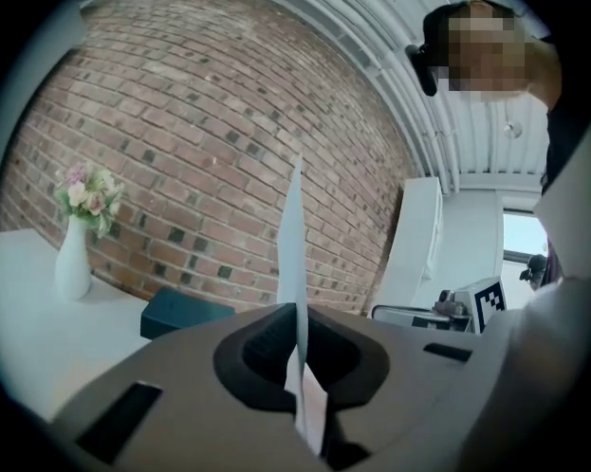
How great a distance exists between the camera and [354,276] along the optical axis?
844mm

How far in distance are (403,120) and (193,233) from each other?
2.09 m

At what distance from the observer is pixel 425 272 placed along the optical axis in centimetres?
82.2

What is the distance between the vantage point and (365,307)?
1008 mm

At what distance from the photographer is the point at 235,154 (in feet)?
1.38

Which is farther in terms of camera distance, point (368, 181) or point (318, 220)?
point (368, 181)

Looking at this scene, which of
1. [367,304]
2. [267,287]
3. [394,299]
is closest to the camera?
[267,287]

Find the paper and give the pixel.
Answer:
(294, 239)

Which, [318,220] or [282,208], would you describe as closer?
[282,208]

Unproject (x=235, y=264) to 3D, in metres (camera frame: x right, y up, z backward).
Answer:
(-0.205, -0.100, -0.467)

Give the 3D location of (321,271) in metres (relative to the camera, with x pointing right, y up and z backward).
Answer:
(0.124, -0.173, -0.682)

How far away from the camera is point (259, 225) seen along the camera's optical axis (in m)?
0.50

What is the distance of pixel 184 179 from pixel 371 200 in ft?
3.15

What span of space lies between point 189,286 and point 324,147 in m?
0.79

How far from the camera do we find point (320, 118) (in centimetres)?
57.2

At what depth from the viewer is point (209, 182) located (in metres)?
0.39

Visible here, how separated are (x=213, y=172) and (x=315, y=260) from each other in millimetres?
533

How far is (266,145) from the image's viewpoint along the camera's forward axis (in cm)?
46.7
